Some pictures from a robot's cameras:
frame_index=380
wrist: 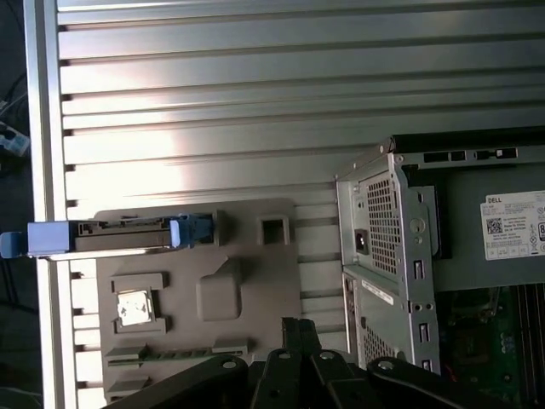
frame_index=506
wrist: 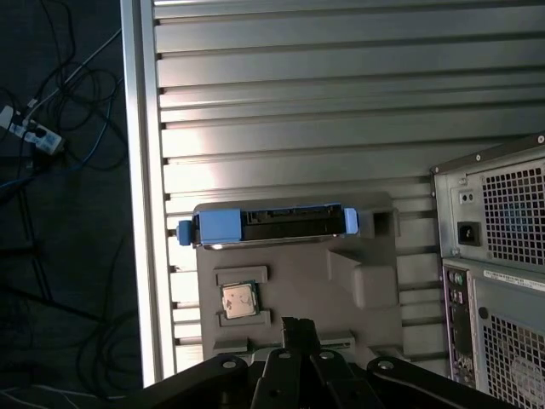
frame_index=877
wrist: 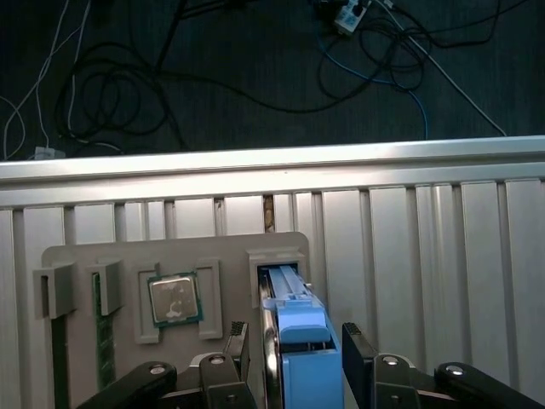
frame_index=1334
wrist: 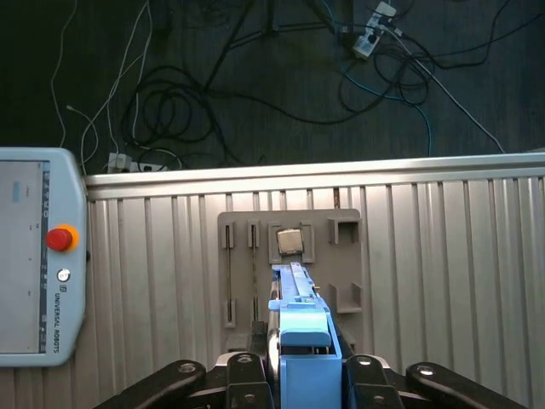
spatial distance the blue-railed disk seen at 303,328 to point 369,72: 56.3 inches
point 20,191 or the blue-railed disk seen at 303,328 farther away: Point 20,191
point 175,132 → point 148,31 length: 16.6 inches
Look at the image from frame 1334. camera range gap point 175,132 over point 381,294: 32.5 inches
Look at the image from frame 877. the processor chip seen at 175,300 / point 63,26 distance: 48.6 inches
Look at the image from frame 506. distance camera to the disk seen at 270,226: 8.6 inches
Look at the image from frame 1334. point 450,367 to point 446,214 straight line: 9.0 inches
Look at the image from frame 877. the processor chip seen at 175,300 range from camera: 9.8 inches
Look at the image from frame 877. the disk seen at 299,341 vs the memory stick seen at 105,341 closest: The disk
